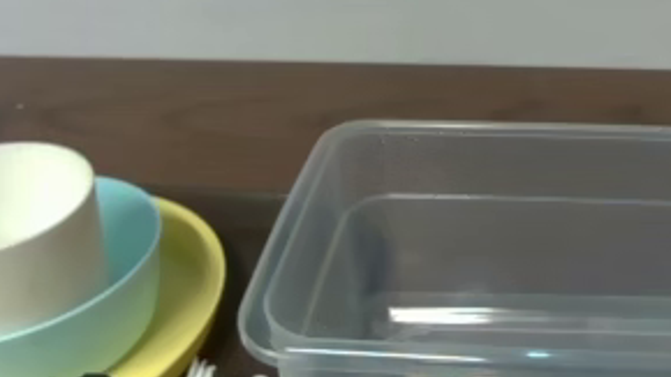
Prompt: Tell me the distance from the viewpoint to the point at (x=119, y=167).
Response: 510 mm

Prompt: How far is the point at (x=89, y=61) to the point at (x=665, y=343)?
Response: 525 mm

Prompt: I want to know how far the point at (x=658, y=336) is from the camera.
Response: 329 mm

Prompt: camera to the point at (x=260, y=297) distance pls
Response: 226 mm

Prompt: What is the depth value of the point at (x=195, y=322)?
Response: 355 mm

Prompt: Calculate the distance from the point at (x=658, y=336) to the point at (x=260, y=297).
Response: 202 mm

